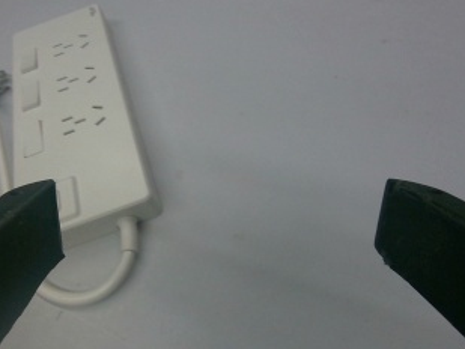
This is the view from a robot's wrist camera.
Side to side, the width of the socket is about 8.6 cm.
